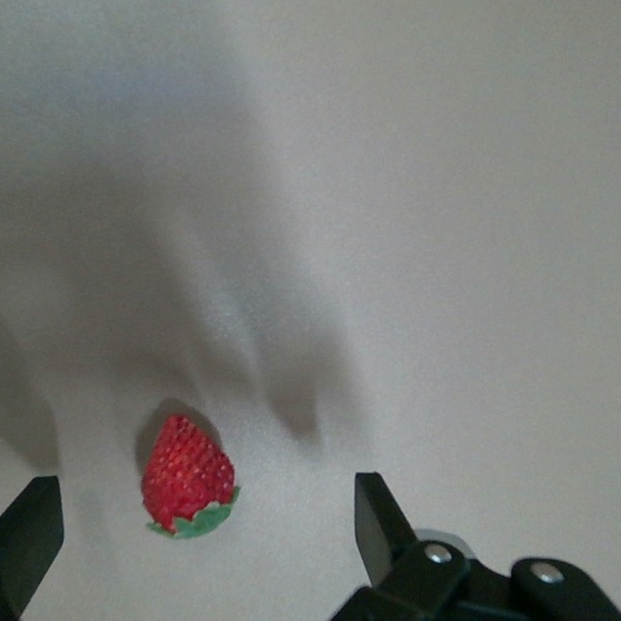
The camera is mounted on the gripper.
A gripper closing on the strawberry at <189, 490> needs an opening of about 28 mm.
